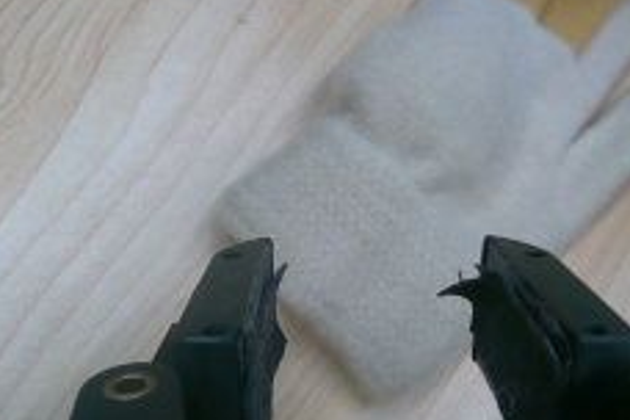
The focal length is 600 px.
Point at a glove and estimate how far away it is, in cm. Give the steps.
Location: (449, 153)
Edge pixels: (361, 47), (566, 245)
Apparent span = √((566 - 361)² + (245 - 47)²) = 285 px
Actual span ≈ 8.7 cm
Distance = focal length × actual span / apparent span = 600 × 8.7 / 285 = 18.3 cm
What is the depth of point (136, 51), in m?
0.19
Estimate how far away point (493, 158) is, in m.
0.18
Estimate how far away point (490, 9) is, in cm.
19.3
